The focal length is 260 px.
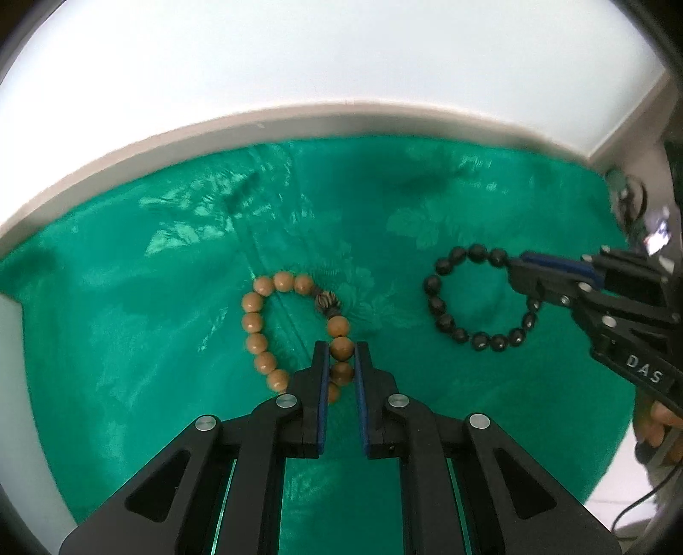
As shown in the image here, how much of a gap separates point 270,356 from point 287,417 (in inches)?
2.17

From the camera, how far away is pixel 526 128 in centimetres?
20.7

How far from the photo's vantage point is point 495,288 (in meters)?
0.171

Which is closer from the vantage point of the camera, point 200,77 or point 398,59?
point 200,77

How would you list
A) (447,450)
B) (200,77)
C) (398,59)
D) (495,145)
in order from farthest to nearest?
(495,145)
(398,59)
(200,77)
(447,450)

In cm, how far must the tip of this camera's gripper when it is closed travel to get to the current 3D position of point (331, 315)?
1.9

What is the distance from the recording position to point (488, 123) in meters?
0.188

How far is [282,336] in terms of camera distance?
133 mm

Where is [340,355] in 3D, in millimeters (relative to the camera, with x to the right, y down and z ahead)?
(0, 32, 115)

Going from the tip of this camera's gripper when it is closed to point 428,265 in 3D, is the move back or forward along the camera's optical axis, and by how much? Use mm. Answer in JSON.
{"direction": "forward", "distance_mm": 35}

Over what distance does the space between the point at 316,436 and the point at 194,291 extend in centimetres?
10.5

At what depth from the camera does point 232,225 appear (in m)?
0.144

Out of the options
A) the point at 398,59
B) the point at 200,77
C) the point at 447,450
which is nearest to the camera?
the point at 447,450

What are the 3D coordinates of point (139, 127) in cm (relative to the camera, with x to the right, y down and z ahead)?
(-12.3, -9.6, 10.5)

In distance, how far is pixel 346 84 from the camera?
0.451ft

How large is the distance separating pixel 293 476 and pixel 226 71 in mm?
222

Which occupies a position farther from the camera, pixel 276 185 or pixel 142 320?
pixel 276 185

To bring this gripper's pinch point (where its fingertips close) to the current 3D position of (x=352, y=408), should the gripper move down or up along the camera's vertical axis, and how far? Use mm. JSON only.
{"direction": "down", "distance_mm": 31}

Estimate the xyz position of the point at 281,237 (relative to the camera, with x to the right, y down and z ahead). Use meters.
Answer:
(-0.034, -0.027, 0.150)

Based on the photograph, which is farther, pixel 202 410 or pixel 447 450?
pixel 202 410

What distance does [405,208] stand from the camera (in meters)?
0.176

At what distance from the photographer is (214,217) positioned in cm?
14.1

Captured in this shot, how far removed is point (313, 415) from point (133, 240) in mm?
147

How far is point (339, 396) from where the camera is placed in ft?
0.418

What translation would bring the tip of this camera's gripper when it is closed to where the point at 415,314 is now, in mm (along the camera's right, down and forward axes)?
(46, -17, 22)

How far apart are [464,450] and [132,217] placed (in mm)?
202

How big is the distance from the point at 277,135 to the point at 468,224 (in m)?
0.154
